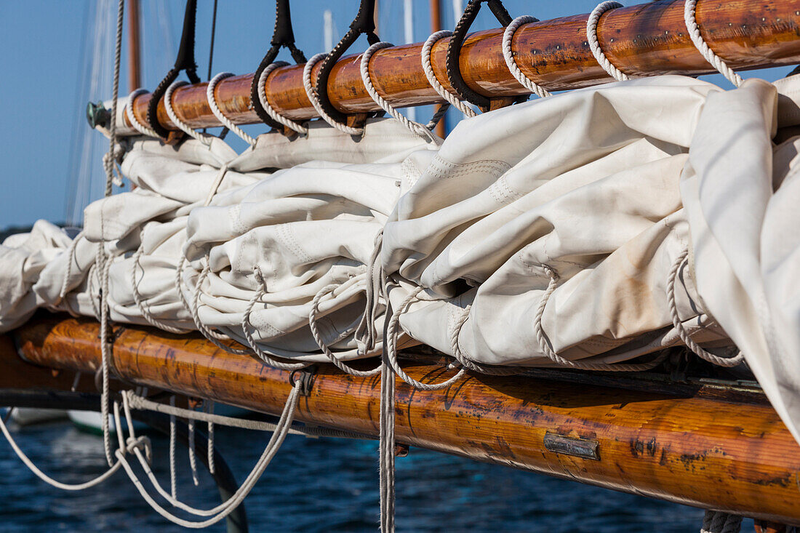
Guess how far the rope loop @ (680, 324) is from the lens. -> About 2477 mm
